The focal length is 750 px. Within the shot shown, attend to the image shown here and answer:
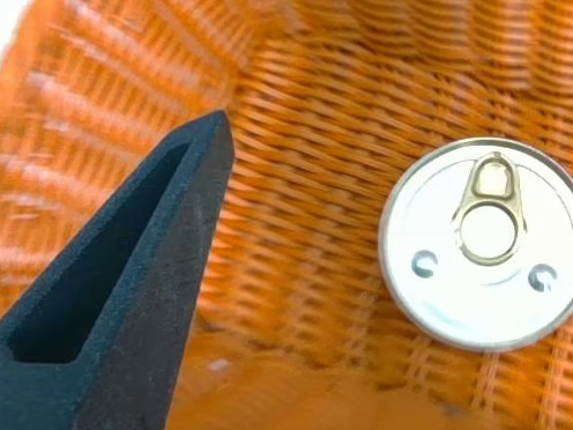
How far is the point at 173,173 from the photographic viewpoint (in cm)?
11.0

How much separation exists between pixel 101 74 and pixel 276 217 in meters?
0.080

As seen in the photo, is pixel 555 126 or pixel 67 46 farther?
pixel 555 126

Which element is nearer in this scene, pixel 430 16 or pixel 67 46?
pixel 67 46

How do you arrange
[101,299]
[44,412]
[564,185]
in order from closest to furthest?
[44,412]
[101,299]
[564,185]

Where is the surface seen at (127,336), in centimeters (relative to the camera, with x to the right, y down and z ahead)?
(-1.7, 1.3, 8.8)

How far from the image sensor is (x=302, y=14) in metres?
0.303

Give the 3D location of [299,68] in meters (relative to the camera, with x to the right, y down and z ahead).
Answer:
(0.006, -0.060, 0.307)

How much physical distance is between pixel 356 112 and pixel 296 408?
117 mm

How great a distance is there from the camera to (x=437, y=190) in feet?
0.784

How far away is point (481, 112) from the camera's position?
0.933ft

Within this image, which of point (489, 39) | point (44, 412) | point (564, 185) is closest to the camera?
point (44, 412)

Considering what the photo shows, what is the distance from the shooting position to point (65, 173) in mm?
253

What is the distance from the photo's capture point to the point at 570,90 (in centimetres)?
26.9

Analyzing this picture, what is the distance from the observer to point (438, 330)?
0.744 feet

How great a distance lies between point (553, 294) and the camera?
0.735 feet

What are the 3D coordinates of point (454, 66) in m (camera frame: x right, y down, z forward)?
(0.066, -0.059, 0.288)

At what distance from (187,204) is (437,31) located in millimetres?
196

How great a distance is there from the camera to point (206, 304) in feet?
0.948

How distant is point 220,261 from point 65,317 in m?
0.198

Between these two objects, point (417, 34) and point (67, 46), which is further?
point (417, 34)
